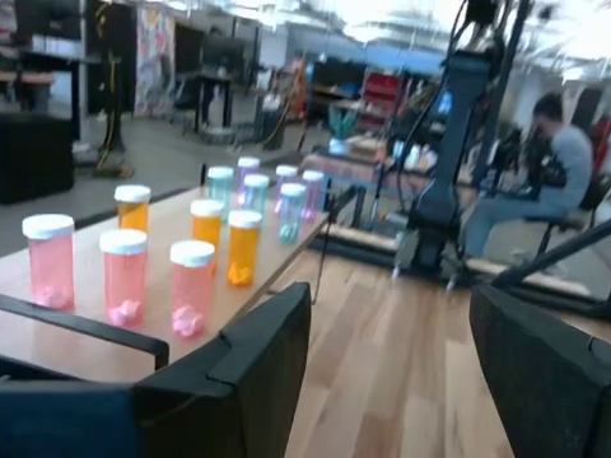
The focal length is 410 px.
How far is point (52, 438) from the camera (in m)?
0.04
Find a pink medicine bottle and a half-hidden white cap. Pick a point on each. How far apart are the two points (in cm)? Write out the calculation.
Pink medicine bottle: pixel (192, 253), depth ≈ 25.7 cm
Half-hidden white cap: pixel (121, 241), depth ≈ 25.6 cm
Offset in the image plane ≈ 4.5 cm
Depth offset = 25.7 − 25.6 = 0.1 cm
Straight-line distance = √(offset in the image plane² + depth offset²) = √(4.5² + 0.1²) = 4.5 cm
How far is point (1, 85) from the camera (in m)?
3.07
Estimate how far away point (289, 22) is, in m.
4.45
